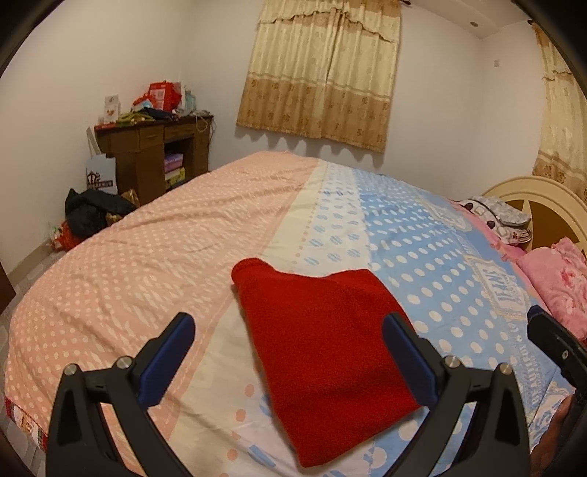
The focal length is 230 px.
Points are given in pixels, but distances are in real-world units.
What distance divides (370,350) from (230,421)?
6.68 inches

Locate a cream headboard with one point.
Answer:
(539, 195)

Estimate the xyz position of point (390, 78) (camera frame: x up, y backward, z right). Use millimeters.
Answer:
(1639, -1500, 984)

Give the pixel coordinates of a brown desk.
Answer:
(154, 154)

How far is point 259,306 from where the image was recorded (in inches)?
10.37

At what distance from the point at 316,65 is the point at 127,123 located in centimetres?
172.1

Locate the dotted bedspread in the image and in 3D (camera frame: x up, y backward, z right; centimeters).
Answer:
(154,264), at (-2.4, -32.8, -22.1)

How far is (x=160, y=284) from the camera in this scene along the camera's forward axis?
0.301m

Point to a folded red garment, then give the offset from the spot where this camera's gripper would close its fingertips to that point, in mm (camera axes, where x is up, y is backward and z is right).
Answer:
[323, 352], offset (-74, -87, 39)

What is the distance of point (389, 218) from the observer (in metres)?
0.698

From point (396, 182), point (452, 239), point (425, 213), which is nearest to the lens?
point (452, 239)

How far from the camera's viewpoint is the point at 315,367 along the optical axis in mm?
203

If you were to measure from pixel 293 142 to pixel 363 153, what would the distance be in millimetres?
722

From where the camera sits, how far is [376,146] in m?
1.906

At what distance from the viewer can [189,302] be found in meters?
0.291

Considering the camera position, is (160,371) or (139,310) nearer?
(160,371)

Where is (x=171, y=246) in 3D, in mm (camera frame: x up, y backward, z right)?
(7, -378, -215)

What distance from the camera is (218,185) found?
2.181 feet

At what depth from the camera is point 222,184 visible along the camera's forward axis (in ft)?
2.217

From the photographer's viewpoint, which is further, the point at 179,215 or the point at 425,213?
the point at 425,213

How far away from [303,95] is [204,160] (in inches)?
49.78
